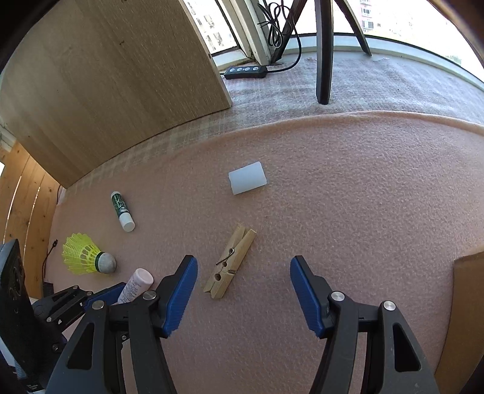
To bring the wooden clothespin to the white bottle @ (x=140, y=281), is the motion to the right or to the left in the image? left
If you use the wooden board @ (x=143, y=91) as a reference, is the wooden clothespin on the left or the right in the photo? right
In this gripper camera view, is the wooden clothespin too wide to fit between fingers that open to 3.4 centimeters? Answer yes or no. no
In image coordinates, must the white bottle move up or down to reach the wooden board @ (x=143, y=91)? up
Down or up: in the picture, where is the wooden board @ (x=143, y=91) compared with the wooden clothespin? up
